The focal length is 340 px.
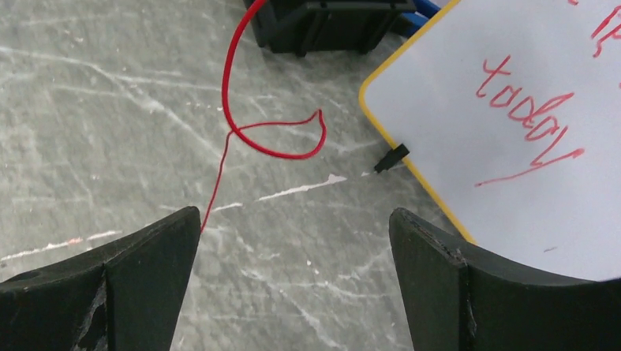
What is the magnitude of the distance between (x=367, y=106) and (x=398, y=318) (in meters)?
0.22

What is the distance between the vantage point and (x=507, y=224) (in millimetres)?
341

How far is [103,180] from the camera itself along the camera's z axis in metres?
0.28

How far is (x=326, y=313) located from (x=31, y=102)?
0.31 meters

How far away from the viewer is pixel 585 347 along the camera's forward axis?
4.9cm

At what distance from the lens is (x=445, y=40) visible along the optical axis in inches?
13.13

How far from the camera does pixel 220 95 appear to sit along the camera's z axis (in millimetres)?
349

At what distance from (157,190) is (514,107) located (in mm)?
333

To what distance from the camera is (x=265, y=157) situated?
340 millimetres

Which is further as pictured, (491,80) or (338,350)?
(491,80)

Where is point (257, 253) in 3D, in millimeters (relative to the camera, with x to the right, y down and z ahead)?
(-46, 69, 301)

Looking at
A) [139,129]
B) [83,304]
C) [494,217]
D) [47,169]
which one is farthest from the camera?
[494,217]

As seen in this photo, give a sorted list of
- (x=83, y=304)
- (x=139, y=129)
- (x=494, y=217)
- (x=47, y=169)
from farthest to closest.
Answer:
1. (x=494, y=217)
2. (x=139, y=129)
3. (x=47, y=169)
4. (x=83, y=304)

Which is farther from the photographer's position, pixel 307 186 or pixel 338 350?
pixel 307 186

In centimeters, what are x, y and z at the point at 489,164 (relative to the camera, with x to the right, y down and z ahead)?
(17.7, -1.1, 33.8)

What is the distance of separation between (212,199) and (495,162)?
0.27m

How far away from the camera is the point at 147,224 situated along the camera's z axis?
27.8 centimetres

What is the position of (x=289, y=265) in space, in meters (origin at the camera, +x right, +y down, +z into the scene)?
(-0.019, 0.080, 0.307)

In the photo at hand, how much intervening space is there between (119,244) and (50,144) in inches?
9.49

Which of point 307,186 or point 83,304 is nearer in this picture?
point 83,304

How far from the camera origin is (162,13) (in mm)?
363

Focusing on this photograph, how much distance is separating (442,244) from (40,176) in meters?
0.30

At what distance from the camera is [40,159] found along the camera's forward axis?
0.884ft
